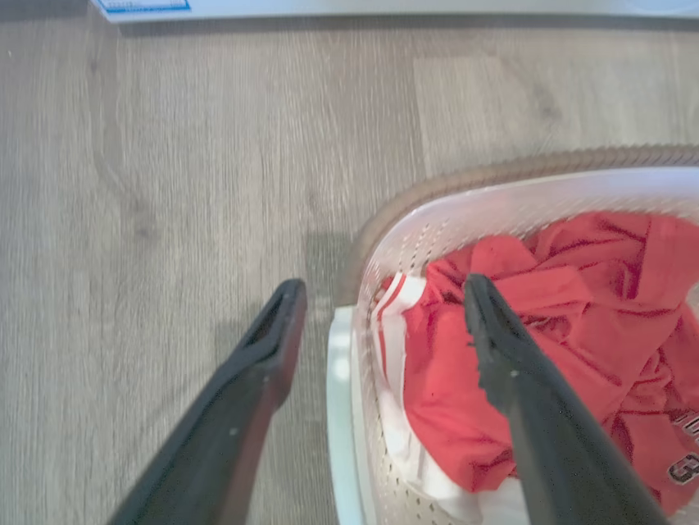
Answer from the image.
Camera distance of the surface at (x=654, y=299)? Answer: 24.7 centimeters
Who is nearer to the camera, the surface at (x=72, y=258) or the surface at (x=696, y=454)? Answer: the surface at (x=696, y=454)
Tell me the distance between the surface at (x=654, y=299) and the surface at (x=76, y=216). Answer: 44.6 centimeters
Is the surface at (x=411, y=276) more in the foreground than the surface at (x=416, y=155)? Answer: yes
Estimate the distance between the camera and the surface at (x=517, y=61). Answer: 36.3 centimeters
distance camera the surface at (x=76, y=216) Answer: 35.3 centimeters
I need the actual distance from the surface at (x=72, y=258) to the surface at (x=411, y=276), not the on-screen one. Answer: 27.5 centimeters
